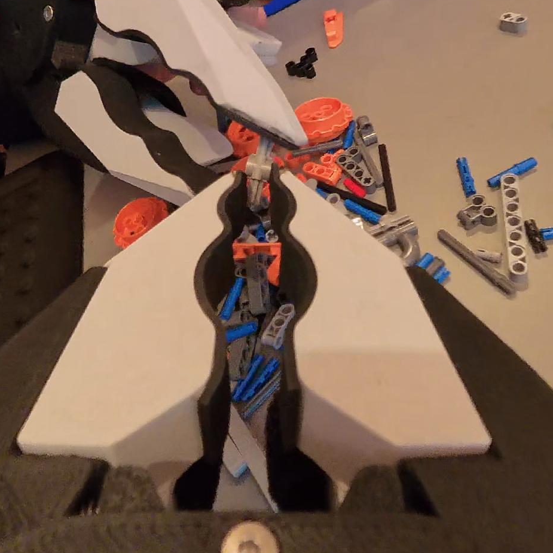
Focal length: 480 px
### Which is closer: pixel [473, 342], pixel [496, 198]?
pixel [473, 342]

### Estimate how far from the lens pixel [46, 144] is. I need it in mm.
405

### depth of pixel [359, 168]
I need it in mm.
268

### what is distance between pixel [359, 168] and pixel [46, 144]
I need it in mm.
291

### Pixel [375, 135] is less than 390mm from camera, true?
Yep

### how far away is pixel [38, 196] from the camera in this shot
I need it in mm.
339

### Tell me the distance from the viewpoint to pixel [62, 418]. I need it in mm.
68

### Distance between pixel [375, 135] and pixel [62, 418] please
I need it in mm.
250

